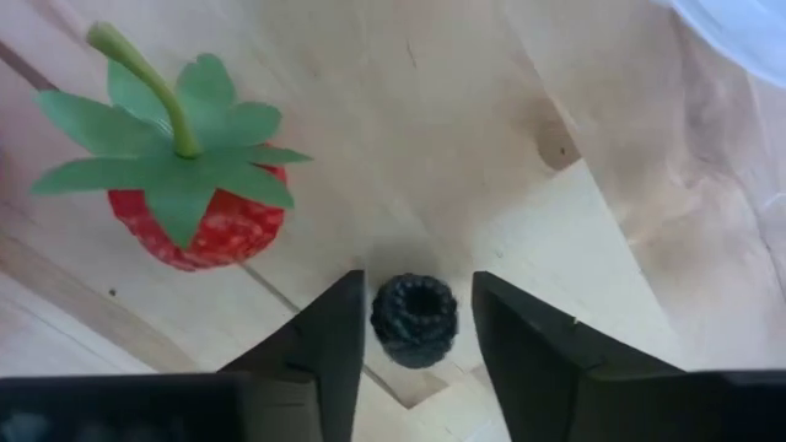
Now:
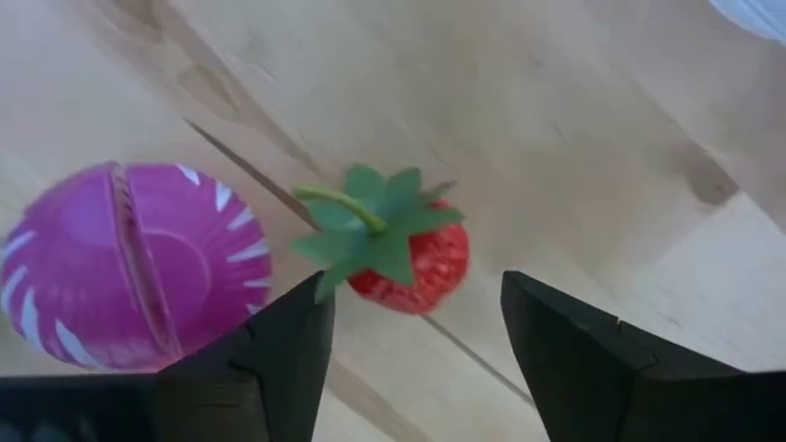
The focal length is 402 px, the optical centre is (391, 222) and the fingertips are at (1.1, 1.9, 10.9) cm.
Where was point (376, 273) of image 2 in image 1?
[147, 204]
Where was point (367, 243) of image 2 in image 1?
[165, 159]
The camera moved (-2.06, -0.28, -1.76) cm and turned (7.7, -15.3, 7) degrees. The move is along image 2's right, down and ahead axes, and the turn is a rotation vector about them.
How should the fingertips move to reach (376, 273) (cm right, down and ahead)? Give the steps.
Match in image 1: (147, 204)
Lens distortion: small
With the camera's turn undone = (147, 204) rotated by (-7.7, 15.3, -7) degrees = (278, 278)
Parallax in x = 278 - 376 = -98 px
Pixels from centre = 278 - 391 = -113 px
Depth = (focal length * move right - pixels from centre * move ahead) / parallax = (402 * (-2.06) - (-113) * (-1.76)) / (-98) = (-828.12 - 198.88) / (-98) = -1027 / (-98) = 10.5 cm
Right of the camera = (x - centre x) * depth / focal length = (376 - 391) * 10.5 / 402 = -0.4 cm
Down from the camera = (y - centre y) * depth / focal length = (273 - 222) * 10.5 / 402 = 1.3 cm
Offset = (right, down, depth) - fingertips = (-0.4, 1.3, 10.5) - (1.1, 1.9, 10.9) = (-1.5, -0.6, -0.4) cm
Would the fingertips close on that exact spot? yes
